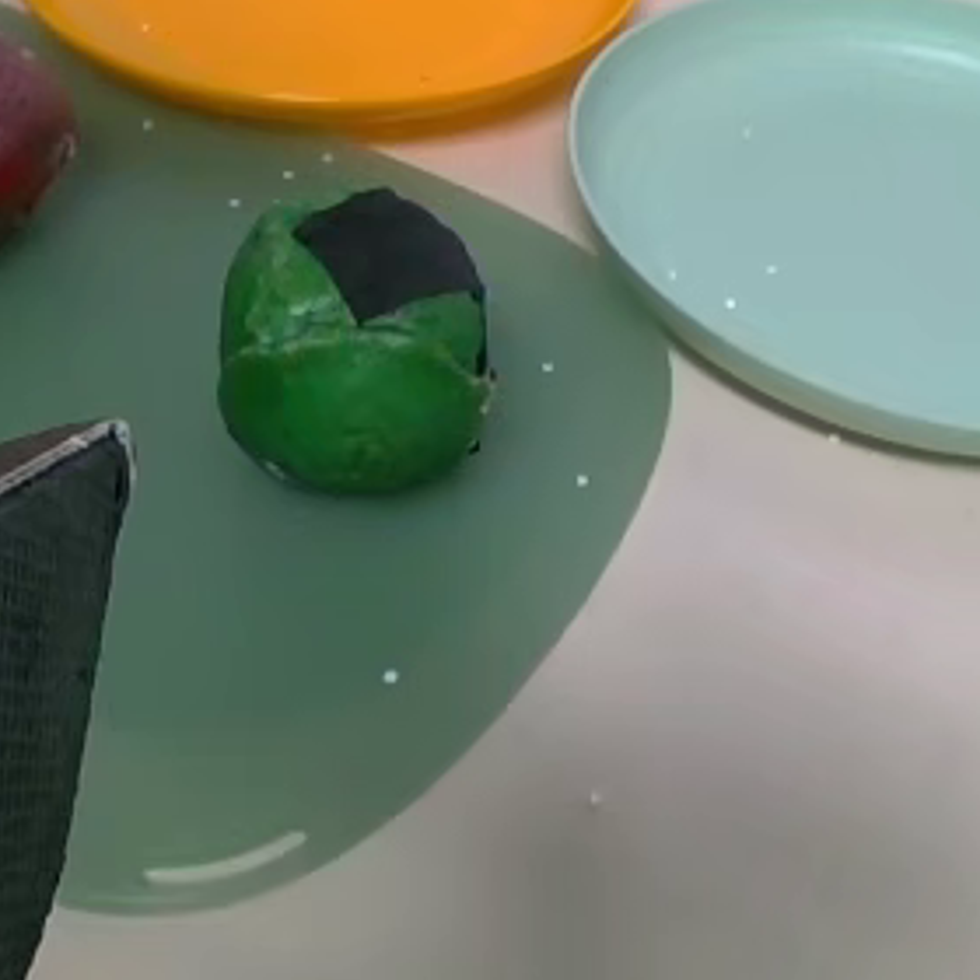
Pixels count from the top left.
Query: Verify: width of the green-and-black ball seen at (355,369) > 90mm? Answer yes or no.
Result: No
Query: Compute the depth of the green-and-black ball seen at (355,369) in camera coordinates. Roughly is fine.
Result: 25cm
